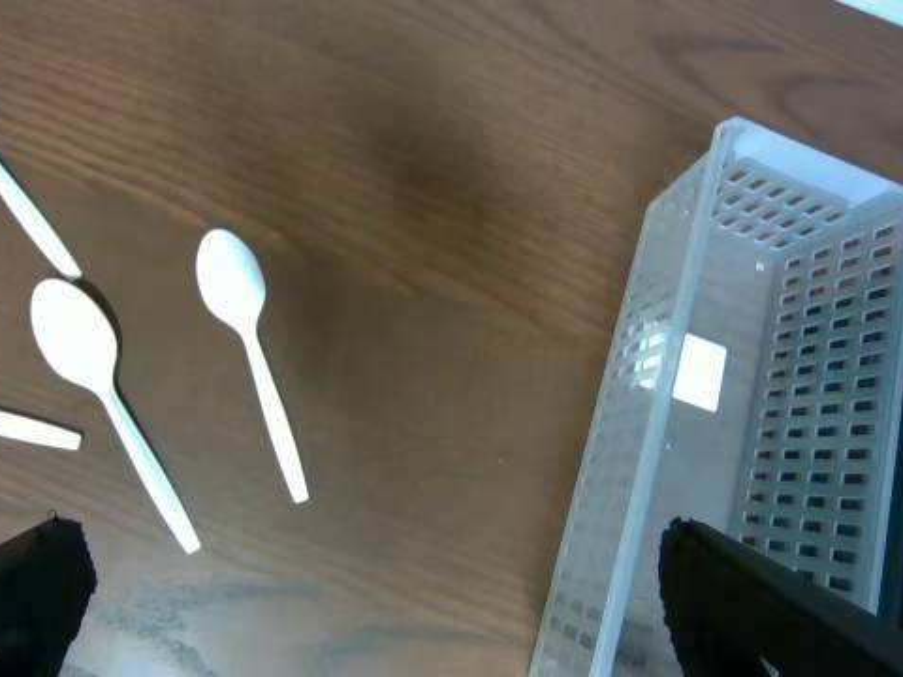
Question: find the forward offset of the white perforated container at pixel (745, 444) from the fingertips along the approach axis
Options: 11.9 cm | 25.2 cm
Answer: 25.2 cm

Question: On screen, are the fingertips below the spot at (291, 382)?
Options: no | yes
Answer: yes

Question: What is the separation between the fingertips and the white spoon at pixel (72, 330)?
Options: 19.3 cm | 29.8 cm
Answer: 29.8 cm

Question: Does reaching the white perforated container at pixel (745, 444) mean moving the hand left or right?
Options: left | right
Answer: right

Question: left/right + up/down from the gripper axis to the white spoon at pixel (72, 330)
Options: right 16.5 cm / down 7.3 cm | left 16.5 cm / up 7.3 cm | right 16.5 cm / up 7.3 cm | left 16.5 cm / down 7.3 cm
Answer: left 16.5 cm / down 7.3 cm

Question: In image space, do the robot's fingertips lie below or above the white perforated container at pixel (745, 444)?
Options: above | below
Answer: below

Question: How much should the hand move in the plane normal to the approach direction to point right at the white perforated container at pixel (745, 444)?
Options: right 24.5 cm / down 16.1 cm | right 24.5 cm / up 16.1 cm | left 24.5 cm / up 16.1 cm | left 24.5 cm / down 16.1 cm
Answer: right 24.5 cm / down 16.1 cm

